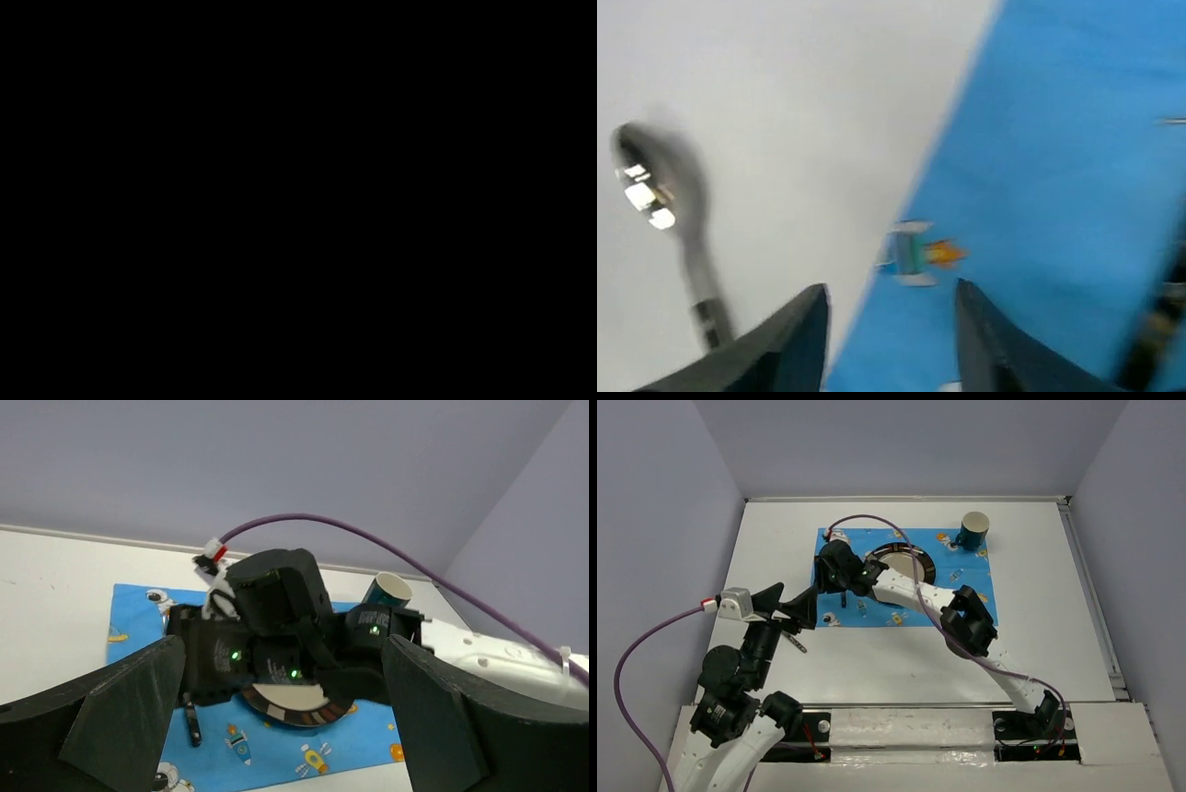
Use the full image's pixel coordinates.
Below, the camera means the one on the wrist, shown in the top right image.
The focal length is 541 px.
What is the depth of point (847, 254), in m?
0.237
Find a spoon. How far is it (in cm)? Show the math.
Position in the image: (657, 173)
Opposite edges: (633, 123), (732, 319)
Span in the image = √((732 − 633)² + (319 − 123)²) = 220 px
Real span ≈ 11.4 cm
Distance = focal length × real span ÷ span in the image = 541 × 11.4 ÷ 220 = 28.0 cm
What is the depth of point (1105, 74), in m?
0.181
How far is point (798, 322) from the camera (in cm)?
11.0
